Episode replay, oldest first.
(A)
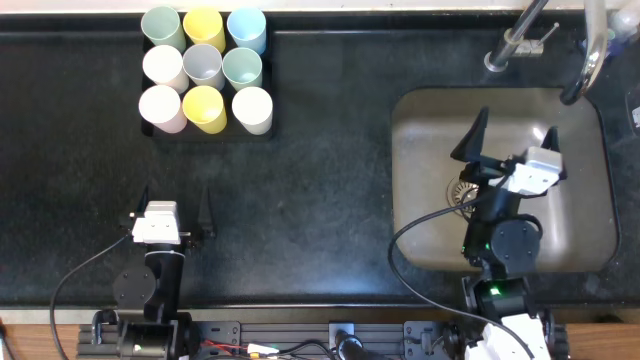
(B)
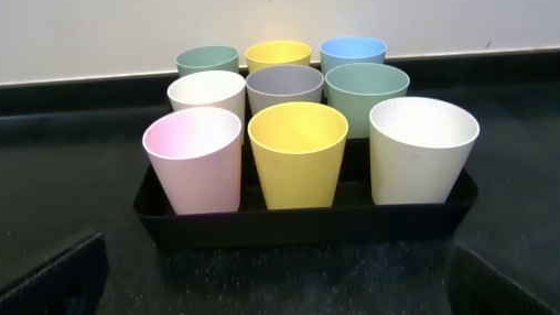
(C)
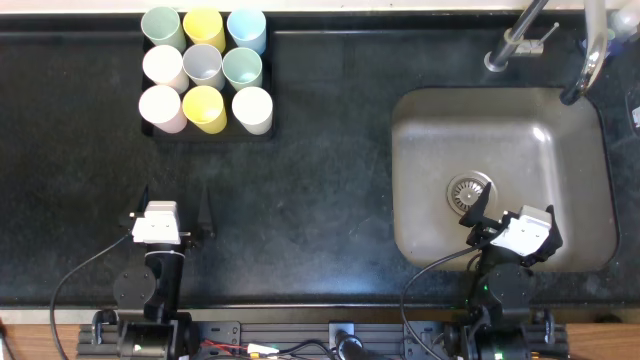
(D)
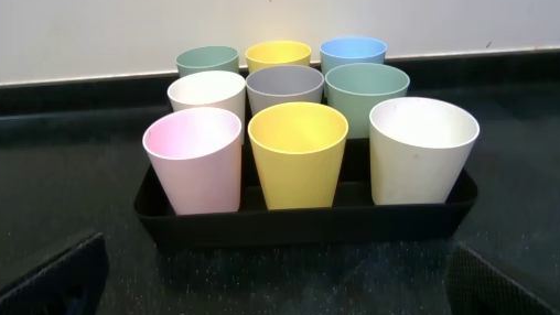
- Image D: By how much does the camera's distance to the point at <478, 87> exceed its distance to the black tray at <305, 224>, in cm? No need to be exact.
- around 23 centimeters
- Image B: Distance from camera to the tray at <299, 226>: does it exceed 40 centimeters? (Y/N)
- N
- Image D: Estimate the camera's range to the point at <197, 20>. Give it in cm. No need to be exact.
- around 45 centimeters
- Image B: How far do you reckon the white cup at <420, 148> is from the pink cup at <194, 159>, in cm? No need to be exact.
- around 15 centimeters
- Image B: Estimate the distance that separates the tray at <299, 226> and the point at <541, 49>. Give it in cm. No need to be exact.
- around 44 centimeters
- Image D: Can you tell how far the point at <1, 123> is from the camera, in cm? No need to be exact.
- around 49 centimeters
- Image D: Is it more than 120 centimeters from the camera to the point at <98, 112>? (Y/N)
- N
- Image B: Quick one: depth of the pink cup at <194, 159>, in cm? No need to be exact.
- around 24 centimeters
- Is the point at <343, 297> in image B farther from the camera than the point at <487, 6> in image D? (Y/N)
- N
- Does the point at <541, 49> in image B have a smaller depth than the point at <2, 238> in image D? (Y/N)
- N
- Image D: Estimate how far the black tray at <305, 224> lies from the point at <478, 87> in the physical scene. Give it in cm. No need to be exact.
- around 37 centimeters
